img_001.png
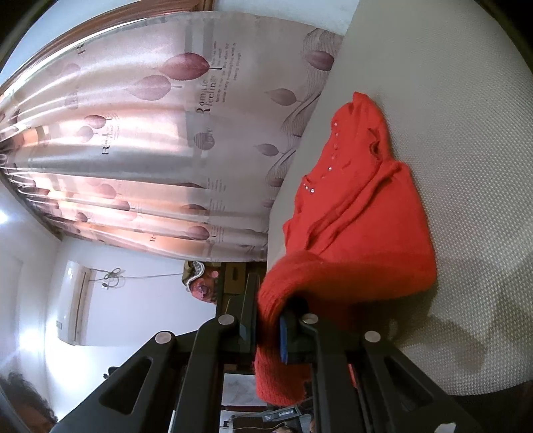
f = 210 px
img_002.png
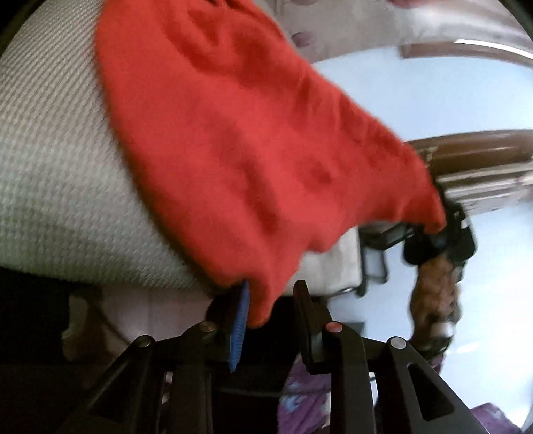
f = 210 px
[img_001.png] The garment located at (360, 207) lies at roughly 0.25 m from the camera.
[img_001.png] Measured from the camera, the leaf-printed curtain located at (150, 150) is 0.66 m away.
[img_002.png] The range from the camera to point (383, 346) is 0.06 m.
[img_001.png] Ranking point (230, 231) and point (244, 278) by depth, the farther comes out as point (244, 278).
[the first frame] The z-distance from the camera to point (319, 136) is 0.48 m.
